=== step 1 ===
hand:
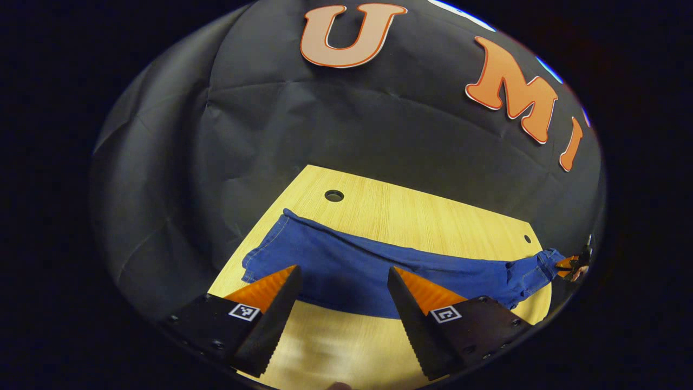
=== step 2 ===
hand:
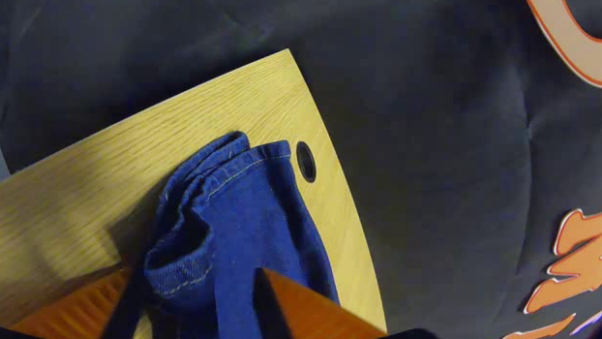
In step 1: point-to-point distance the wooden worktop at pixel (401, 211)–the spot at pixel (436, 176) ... 17.8 centimetres
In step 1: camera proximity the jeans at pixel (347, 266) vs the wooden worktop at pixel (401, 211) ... the jeans
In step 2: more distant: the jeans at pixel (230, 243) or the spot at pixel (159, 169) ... the jeans at pixel (230, 243)
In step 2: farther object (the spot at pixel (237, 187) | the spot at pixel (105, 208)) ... the spot at pixel (237, 187)
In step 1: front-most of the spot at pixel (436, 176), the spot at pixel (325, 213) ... the spot at pixel (325, 213)
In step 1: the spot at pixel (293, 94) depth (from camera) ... 38.4 centimetres
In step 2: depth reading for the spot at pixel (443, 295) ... 61.2 centimetres
